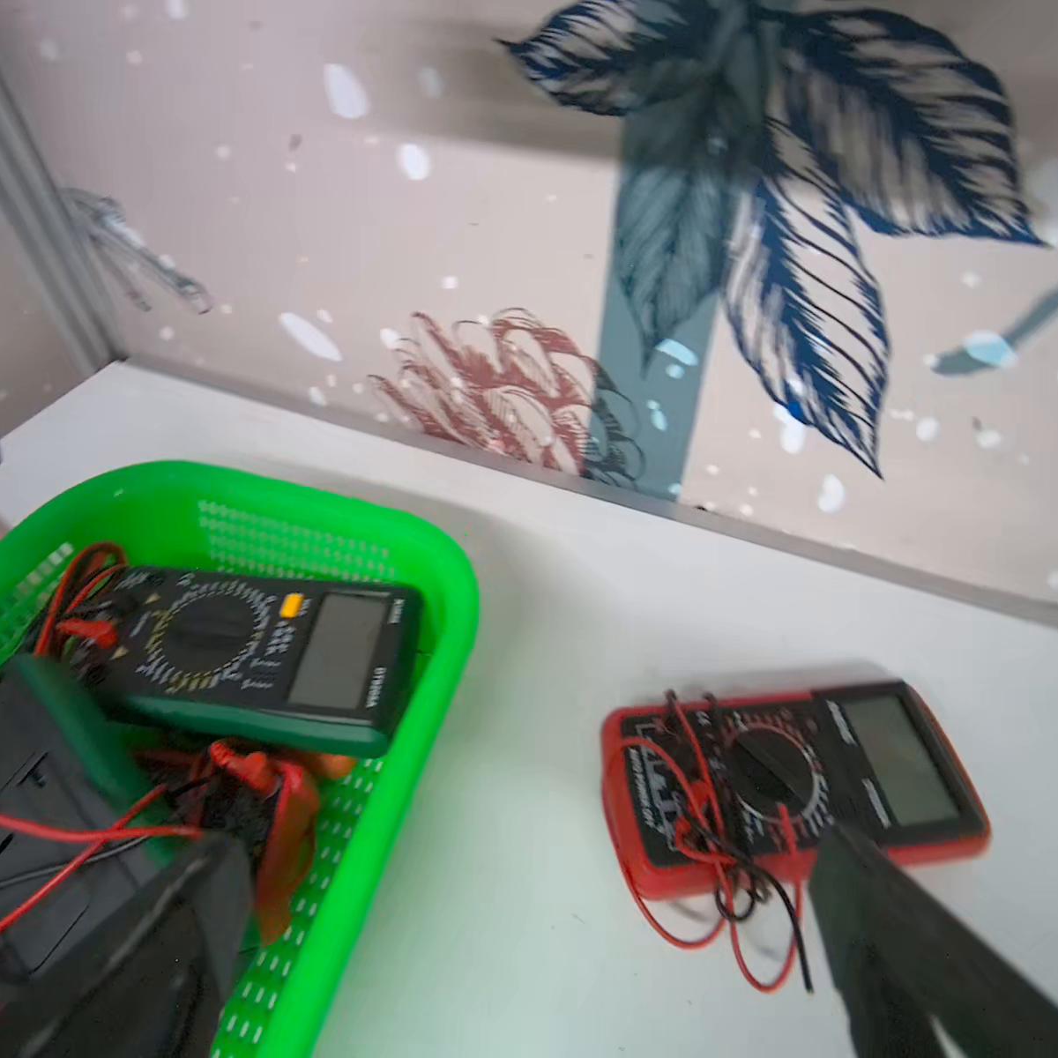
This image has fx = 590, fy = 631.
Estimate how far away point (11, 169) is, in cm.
53.2
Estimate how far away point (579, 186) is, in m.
0.406
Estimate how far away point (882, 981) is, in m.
0.077
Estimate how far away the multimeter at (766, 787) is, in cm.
31.3
